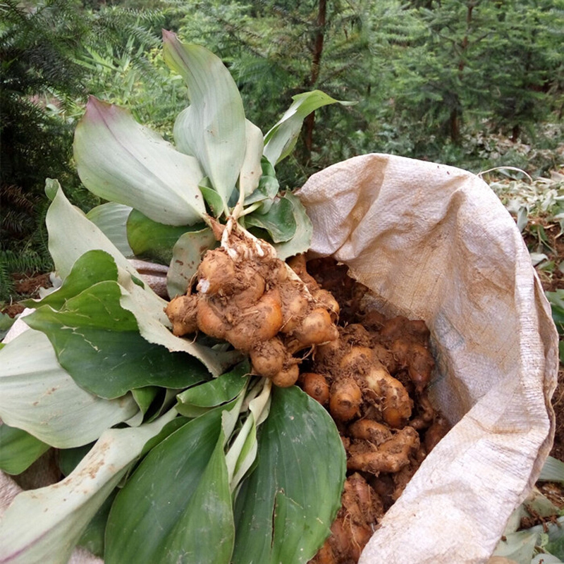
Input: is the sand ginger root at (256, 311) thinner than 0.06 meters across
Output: no
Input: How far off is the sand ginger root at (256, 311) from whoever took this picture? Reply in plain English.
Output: Roughly 0.703 meters.
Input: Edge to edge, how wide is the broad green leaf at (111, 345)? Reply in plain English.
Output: 0.094 meters
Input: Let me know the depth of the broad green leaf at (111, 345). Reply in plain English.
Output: The broad green leaf at (111, 345) sits about 0.700 meters away.
